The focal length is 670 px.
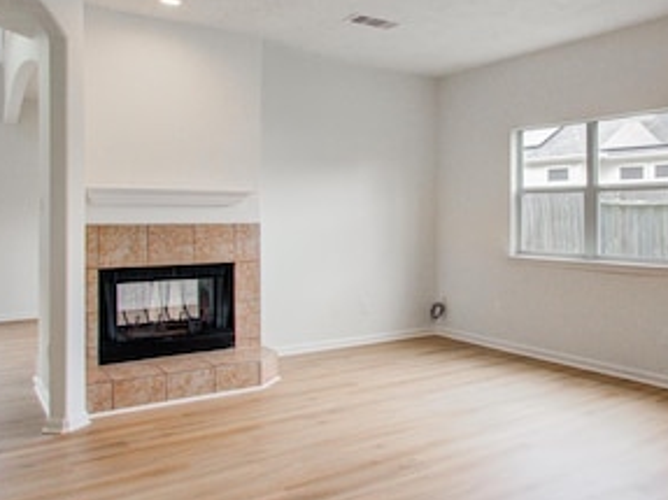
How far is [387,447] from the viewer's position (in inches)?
149

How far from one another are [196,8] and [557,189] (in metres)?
3.27

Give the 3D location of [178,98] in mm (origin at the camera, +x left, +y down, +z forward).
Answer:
(1112, -1154, 5400)

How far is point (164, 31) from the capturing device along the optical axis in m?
5.35

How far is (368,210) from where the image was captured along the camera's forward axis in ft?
22.1

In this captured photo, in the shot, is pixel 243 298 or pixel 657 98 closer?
pixel 657 98

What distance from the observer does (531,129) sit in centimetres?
590

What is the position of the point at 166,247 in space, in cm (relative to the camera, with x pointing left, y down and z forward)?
(116, -3, 532)

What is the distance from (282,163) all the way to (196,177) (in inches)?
40.9

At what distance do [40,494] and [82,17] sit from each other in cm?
280

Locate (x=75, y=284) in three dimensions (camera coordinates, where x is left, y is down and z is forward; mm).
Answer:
(1492, 198, 4543)

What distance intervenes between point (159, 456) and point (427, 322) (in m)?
3.73

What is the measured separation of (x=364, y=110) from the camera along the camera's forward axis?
666cm

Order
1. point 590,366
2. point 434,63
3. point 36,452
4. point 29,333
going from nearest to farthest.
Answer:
point 36,452, point 590,366, point 434,63, point 29,333

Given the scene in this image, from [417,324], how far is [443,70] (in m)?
2.66

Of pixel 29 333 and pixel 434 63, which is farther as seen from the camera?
pixel 29 333

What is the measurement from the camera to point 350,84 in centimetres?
659

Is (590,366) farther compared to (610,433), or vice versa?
(590,366)

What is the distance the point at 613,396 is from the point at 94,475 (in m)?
3.18

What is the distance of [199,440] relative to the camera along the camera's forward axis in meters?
4.16

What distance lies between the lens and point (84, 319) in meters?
4.72

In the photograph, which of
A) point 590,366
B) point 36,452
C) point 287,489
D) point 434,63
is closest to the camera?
point 287,489

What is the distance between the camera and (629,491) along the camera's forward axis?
116 inches
